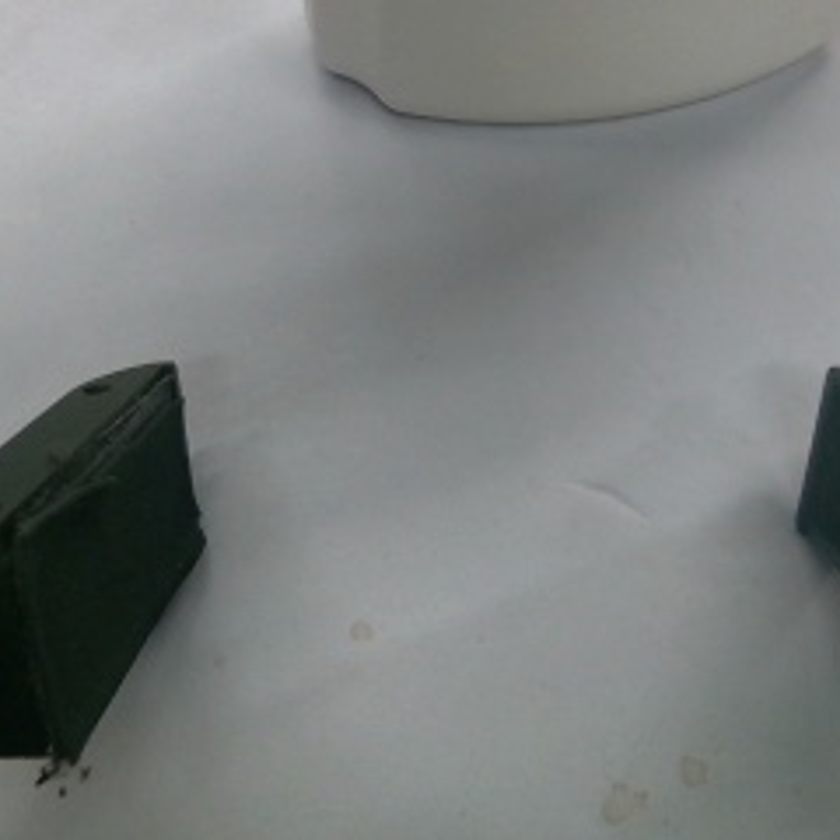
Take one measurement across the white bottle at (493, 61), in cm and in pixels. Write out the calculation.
Real size ≈ 8.6 cm
Edges: (323, 61), (792, 61)
Size in the image = 792 - 323 = 469 px
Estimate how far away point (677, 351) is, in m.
0.115
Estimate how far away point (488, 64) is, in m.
0.126
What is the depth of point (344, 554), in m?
0.101
